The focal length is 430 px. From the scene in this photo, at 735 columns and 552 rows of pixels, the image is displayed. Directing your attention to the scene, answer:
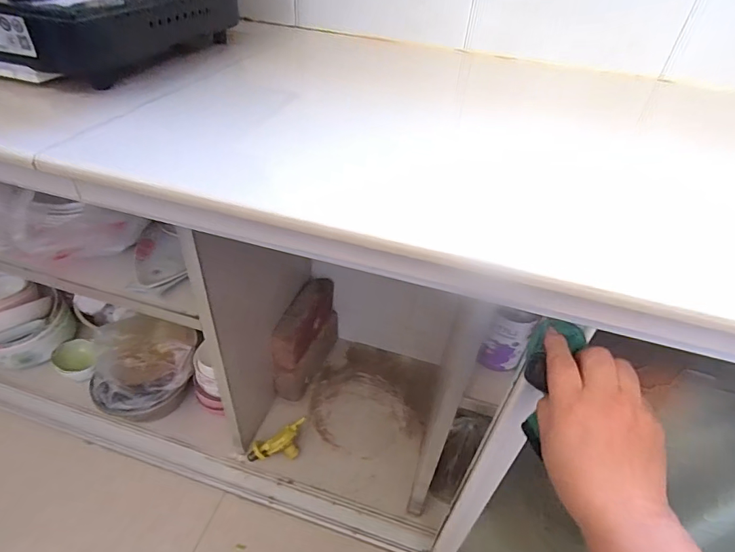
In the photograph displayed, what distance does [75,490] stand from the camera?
0.858 m

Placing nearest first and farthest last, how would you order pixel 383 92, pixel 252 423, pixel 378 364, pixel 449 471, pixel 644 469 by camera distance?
pixel 644 469 < pixel 383 92 < pixel 449 471 < pixel 252 423 < pixel 378 364

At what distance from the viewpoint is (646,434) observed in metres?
0.287

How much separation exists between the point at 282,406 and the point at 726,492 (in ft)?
2.756

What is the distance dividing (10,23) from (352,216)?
0.562m

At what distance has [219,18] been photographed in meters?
0.590

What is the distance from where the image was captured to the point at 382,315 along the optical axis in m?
1.103

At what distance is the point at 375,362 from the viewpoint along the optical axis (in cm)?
115.4

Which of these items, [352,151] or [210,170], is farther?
[352,151]

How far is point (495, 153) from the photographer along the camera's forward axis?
812mm

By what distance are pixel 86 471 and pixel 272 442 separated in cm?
38.2

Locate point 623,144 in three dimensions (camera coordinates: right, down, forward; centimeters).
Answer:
(45.5, -23.4, 76.3)

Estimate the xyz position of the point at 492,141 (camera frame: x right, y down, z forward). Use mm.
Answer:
(233, -251, 801)

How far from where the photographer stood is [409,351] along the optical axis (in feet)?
3.614

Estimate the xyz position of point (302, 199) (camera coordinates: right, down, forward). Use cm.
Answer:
(-12.3, -14.4, 81.1)

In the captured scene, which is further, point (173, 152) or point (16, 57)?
point (173, 152)

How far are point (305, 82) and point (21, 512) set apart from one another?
959 mm

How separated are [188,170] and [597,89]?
0.675m

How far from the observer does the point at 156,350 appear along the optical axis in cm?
85.9

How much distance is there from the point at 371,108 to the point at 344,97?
0.054m

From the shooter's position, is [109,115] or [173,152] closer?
[109,115]

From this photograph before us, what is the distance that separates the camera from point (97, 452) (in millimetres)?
914

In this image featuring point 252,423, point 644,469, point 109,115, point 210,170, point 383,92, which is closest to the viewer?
point 644,469
